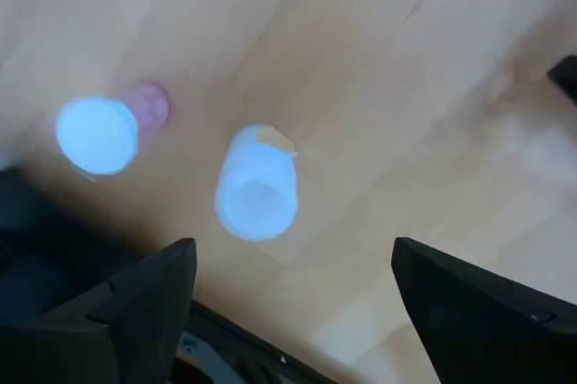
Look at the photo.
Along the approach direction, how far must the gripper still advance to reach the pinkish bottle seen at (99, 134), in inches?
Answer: That'd be 0.9 in.
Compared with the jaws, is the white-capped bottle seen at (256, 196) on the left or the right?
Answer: Left.
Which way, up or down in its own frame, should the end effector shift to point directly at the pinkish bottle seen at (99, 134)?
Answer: Move up.
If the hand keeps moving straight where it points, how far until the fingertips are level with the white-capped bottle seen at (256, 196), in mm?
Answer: 24 mm from the fingertips.
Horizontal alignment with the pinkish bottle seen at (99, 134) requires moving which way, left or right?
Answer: My answer: left.
